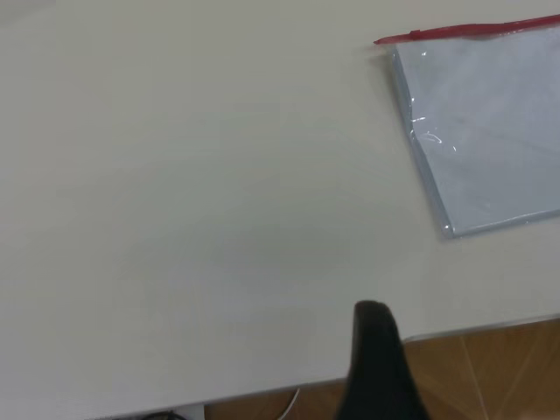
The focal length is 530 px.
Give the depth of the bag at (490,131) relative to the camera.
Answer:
That's 541 mm.
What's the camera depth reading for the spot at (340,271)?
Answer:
About 488 mm from the camera.
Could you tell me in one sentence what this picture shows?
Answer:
A pale tabletop seen from above, with a clear-fronted pouch with a red zip at the right, a dark gripper finger at the bottom and a brown floor below the table's edge.
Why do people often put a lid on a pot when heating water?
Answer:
A lid keeps the heat in, so the water boils sooner.
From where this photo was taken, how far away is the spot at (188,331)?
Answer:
468 mm.
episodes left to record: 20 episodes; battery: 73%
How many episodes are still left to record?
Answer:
20 episodes
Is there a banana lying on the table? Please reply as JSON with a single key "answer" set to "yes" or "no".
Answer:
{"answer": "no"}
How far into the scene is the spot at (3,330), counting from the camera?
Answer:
Approximately 474 mm.
